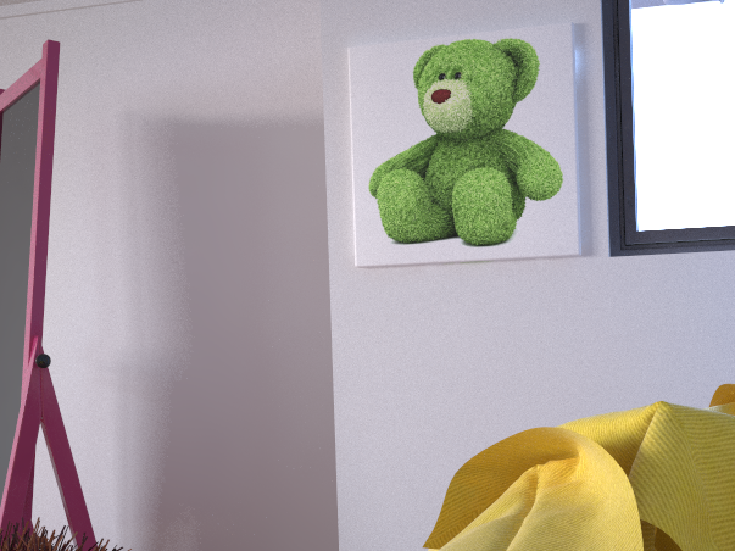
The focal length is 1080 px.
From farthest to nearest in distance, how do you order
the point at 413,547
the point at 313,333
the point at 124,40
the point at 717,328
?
the point at 124,40 → the point at 313,333 → the point at 413,547 → the point at 717,328

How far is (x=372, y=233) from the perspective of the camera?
217cm

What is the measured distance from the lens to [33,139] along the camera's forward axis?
231 centimetres

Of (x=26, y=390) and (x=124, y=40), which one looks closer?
(x=26, y=390)

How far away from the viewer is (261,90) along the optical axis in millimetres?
2674

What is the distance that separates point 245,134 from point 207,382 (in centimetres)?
61

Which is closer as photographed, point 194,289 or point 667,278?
point 667,278

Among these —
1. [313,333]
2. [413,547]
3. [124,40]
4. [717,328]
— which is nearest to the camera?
[717,328]

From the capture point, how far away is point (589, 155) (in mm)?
2062

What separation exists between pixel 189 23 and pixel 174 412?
965 millimetres

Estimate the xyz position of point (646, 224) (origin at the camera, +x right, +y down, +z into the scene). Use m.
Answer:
(0.54, -0.10, 2.08)

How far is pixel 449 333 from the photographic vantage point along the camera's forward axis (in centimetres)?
213

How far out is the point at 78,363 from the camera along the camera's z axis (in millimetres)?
2790

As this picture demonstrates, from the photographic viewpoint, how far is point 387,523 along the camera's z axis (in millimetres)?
2143

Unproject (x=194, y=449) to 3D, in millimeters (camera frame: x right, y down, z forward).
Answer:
(-431, 433, 2681)

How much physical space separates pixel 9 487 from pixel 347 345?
28.1 inches

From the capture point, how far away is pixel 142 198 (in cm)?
276

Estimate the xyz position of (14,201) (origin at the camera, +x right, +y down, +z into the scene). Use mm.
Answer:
(-773, -159, 2409)

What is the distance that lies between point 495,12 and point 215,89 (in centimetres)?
85

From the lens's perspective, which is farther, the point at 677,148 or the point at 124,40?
the point at 124,40

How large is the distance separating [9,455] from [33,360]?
0.88ft

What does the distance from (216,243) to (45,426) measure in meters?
0.72

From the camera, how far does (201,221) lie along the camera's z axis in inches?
106
